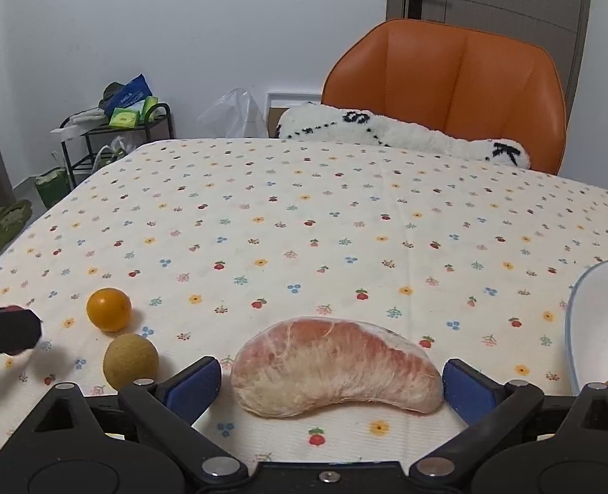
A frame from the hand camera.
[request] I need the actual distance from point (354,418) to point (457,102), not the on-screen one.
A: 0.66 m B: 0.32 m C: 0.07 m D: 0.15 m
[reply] A
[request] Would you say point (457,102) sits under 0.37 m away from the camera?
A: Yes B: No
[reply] B
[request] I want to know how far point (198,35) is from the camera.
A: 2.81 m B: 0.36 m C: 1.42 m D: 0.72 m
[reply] C
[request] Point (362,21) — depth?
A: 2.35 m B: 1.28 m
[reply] B
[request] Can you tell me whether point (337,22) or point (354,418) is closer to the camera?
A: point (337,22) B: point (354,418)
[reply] B
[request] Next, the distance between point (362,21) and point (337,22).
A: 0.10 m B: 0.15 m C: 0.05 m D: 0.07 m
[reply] A
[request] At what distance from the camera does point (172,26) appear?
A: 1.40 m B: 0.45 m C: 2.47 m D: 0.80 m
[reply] A
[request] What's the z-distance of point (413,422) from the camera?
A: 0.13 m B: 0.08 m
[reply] A
